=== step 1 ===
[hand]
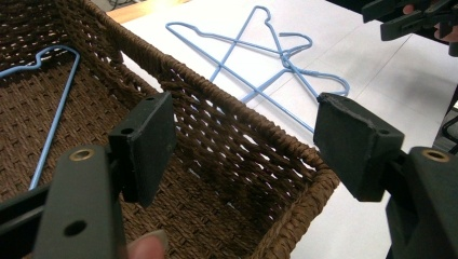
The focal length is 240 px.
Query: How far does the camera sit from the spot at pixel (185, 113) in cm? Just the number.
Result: 20.0
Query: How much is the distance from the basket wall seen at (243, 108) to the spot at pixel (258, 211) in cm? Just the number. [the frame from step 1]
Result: 9.6
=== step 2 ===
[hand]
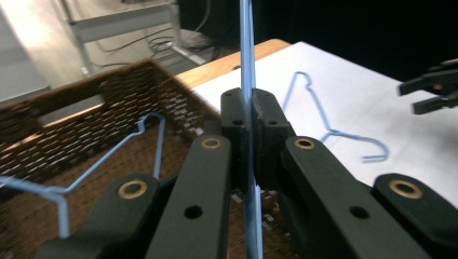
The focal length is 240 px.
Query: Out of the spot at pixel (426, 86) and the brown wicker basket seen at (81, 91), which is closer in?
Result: brown wicker basket seen at (81, 91)
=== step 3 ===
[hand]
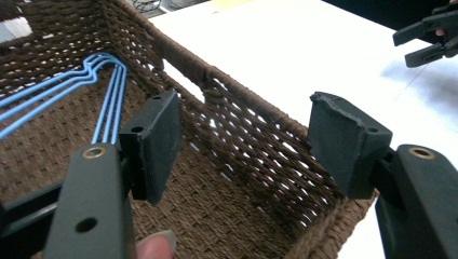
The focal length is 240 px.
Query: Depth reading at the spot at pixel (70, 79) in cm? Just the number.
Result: 30.3
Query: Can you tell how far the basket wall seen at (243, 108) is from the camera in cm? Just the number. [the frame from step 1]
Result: 14.8
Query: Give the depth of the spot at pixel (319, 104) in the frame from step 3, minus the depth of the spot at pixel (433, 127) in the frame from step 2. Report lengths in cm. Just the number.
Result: -35.8
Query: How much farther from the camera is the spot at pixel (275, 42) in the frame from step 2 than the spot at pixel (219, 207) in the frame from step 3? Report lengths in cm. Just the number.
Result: 56.1
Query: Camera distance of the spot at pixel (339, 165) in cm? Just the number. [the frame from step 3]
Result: 9.4
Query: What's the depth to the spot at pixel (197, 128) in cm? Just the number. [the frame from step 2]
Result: 34.1
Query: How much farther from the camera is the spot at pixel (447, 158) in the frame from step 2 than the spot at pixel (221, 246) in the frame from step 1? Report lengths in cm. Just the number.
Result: 20.9
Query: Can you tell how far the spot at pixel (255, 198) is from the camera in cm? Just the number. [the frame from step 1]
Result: 18.6
